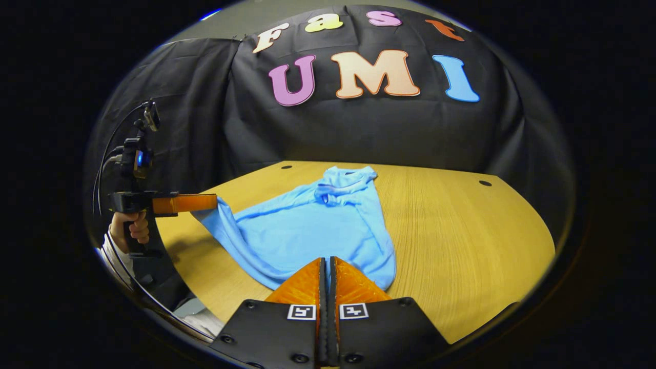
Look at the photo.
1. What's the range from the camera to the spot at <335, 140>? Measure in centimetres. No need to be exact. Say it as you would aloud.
seventy-one centimetres
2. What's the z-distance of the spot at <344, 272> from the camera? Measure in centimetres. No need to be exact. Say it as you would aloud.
eleven centimetres
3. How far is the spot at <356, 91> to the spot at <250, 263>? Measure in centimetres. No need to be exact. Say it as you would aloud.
seventy-four centimetres
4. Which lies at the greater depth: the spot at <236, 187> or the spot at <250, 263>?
the spot at <236, 187>
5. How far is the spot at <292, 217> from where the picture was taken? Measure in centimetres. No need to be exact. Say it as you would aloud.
thirty-two centimetres
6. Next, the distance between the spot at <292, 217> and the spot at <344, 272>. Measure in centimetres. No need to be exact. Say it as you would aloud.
twenty-three centimetres
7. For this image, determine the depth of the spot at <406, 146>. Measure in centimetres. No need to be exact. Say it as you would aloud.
sixty centimetres
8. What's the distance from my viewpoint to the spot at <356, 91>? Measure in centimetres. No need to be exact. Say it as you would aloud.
fifty-eight centimetres
